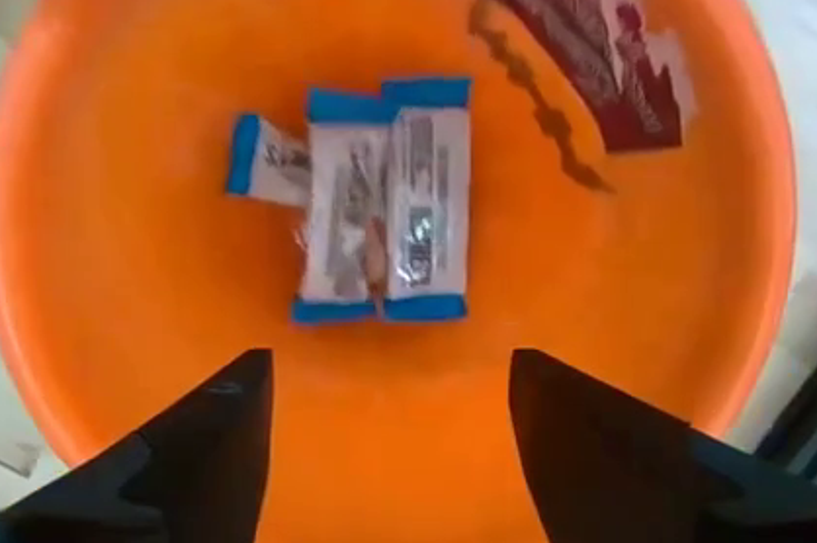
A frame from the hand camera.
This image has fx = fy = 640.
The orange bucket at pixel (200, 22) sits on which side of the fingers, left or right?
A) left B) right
A
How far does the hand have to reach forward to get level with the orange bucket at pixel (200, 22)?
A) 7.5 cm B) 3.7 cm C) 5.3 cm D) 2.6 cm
A
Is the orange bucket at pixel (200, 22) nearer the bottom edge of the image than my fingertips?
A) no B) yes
A
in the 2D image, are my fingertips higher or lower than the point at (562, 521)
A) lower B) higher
B
